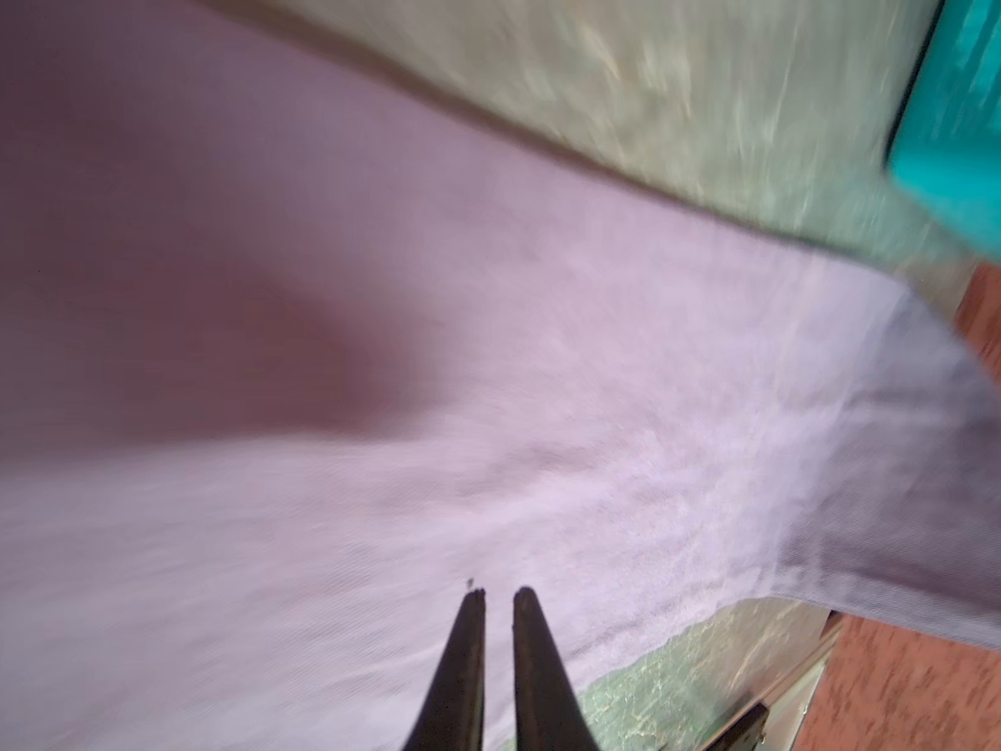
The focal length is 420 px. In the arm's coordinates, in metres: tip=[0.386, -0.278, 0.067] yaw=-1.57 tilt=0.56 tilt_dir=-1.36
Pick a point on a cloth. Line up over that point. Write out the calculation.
Cloth: at (358, 487)
Spot straight below the gripper: (412, 493)
Offset right in the picture ≈ -0.016 m
Offset up in the picture ≈ 0.007 m
Picture right, in the arm's axes = (cos(yaw), sin(yaw)) = (cos(-1.57), sin(-1.57)) = (0.001, -1.000)
Picture up, in the arm's axes = (-sin(yaw), cos(yaw)) = (1.000, 0.001)
Move = offset right × picture right + offset up × picture up = -0.016 × (0.001, -1.000) + 0.007 × (1.000, 0.001) = (0.007, 0.016) m
Target = tip + move = (0.386, -0.278) + (0.007, 0.016) = (0.393, -0.262) m
Distance to move = √(0.007² + 0.016²) = 0.017 m
Lined up already (within 0.02 m)? 0.017 < 0.02, so yes
